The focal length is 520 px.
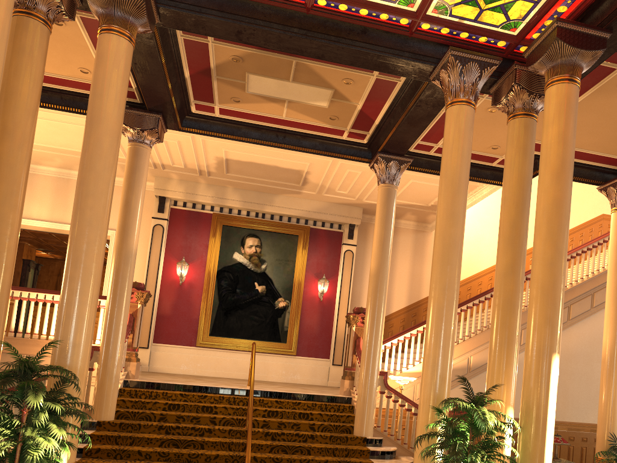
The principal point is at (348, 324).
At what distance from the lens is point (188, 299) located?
13269 mm

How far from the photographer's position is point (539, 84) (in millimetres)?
6299

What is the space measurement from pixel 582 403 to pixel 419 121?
724 centimetres

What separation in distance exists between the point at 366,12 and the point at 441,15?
2.83 ft

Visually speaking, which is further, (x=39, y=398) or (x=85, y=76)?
(x=85, y=76)

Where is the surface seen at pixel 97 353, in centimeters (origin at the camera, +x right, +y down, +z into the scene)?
(-399, 45, 829)

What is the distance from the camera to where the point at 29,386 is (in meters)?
4.30

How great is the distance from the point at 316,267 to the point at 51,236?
705 centimetres

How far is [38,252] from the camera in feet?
54.3

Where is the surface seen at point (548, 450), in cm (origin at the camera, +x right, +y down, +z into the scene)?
(202, 127, 530)

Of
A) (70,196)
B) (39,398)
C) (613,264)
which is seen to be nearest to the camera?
(39,398)

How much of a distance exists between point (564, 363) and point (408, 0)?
8.28 metres

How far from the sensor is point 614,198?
9542 millimetres

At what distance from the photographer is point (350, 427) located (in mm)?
9200

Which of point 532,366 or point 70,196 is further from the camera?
point 70,196

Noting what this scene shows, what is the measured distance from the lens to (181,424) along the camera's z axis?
8494mm

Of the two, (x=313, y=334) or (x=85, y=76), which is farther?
(x=313, y=334)

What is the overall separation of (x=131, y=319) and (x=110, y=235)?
4807mm

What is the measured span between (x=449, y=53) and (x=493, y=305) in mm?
2992

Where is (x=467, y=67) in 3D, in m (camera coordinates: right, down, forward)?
(1.34, -3.02, 6.15)

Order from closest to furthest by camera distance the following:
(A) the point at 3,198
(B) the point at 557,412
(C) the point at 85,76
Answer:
(A) the point at 3,198 → (C) the point at 85,76 → (B) the point at 557,412

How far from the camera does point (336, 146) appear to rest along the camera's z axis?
959 centimetres

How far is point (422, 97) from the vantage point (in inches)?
285
